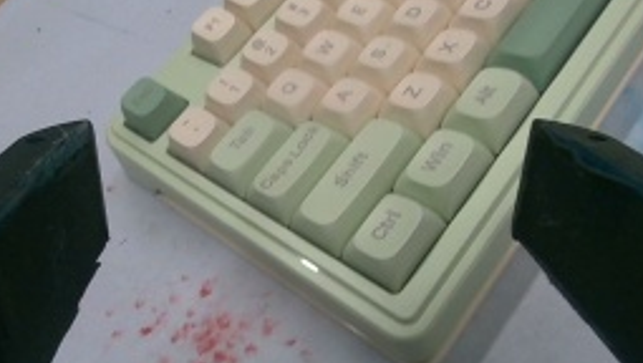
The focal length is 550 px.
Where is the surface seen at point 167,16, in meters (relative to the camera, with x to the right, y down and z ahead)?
(-0.083, -0.088, 0.289)

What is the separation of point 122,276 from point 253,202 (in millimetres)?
69

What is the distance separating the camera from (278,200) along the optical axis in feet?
0.51

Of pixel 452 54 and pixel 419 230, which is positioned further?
pixel 452 54

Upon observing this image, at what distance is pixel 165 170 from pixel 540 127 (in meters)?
0.12

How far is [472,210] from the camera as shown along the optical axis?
5.60 inches

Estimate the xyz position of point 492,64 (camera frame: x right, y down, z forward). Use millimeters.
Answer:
(49, -34, 161)

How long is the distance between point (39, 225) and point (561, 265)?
84 mm

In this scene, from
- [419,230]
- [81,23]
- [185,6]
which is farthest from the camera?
[81,23]

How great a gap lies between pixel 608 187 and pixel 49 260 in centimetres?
8.4

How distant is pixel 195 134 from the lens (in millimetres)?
174

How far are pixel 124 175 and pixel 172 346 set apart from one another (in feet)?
0.28

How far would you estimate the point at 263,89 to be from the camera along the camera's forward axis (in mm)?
183

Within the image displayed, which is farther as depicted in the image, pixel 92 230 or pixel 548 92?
pixel 548 92

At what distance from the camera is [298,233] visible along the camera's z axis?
0.501 ft

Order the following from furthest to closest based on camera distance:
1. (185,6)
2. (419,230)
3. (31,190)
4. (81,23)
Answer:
(81,23), (185,6), (419,230), (31,190)

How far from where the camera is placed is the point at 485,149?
0.482ft

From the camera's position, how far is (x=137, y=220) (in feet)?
0.69

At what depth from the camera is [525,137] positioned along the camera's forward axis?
0.491 feet

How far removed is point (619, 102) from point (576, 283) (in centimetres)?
10.1

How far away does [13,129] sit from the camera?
27.8cm

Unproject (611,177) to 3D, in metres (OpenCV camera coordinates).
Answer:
(0.042, -0.001, 0.084)

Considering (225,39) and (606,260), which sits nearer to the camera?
(606,260)
